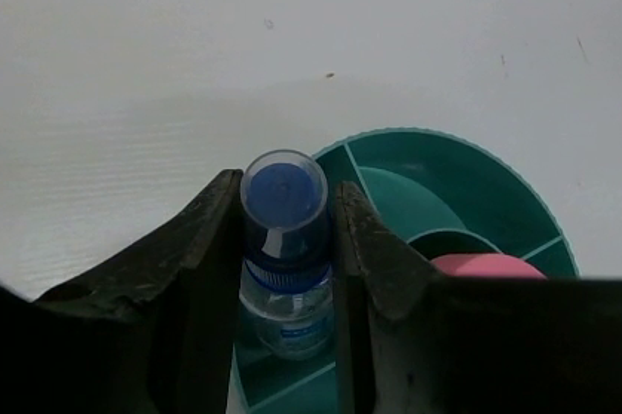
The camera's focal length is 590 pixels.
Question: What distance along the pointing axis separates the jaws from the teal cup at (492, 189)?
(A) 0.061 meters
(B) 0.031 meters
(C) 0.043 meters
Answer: A

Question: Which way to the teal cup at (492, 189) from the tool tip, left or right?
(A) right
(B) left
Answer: A

